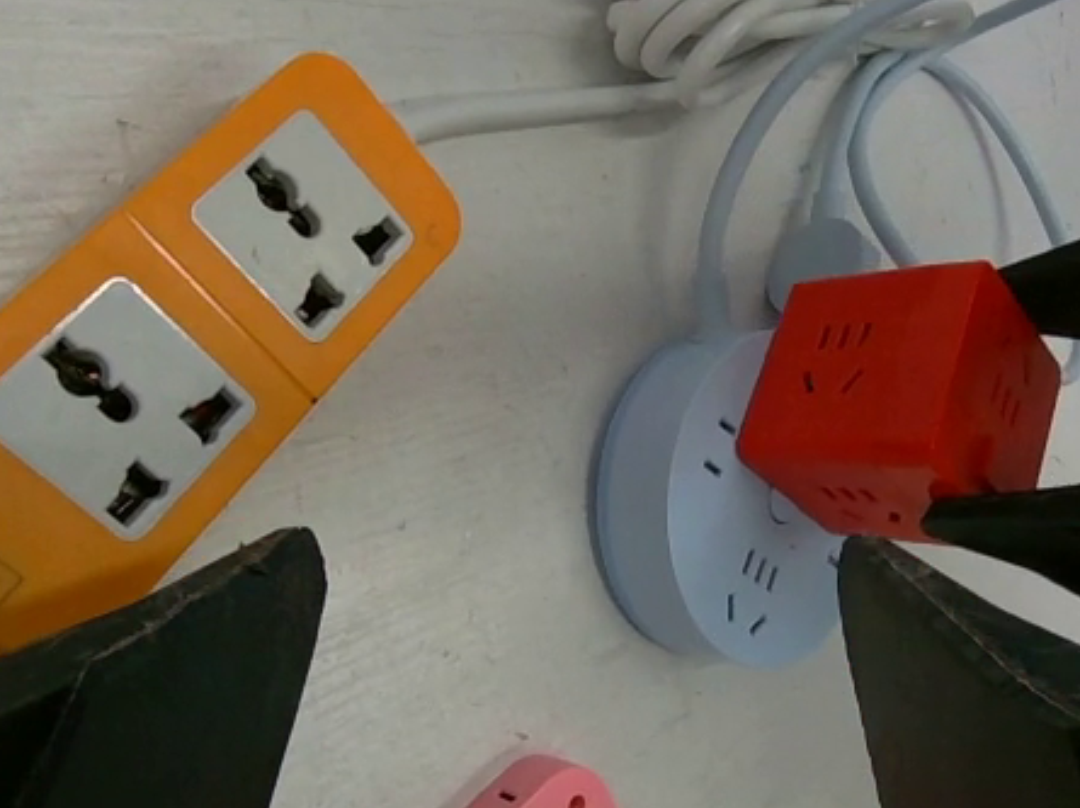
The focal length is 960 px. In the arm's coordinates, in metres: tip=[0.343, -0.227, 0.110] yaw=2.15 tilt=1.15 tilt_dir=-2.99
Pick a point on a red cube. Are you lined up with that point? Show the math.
Red cube: at (906, 391)
Spot straight below the gripper: (312, 549)
Gap right in the image ≈ 0.115 m
Gap up in the image ≈ 0.039 m
Image right, in the arm's axes = (cos(yaw), sin(yaw)) = (cos(2.15), sin(2.15)) = (-0.547, 0.837)
Image up, in the arm's axes = (-sin(yaw), cos(yaw)) = (-0.837, -0.547)
Move = gap right × image right + gap up × image up = 0.115 × (-0.547, 0.837) + 0.039 × (-0.837, -0.547) = (-0.096, 0.075) m
Target = tip + move = (0.343, -0.227) + (-0.096, 0.075) = (0.247, -0.152) m
Distance to move = √((-0.096)² + 0.075²) = 0.122 m
Lined up (within 0.02 m)? 0.122 ≥ 0.02, so no
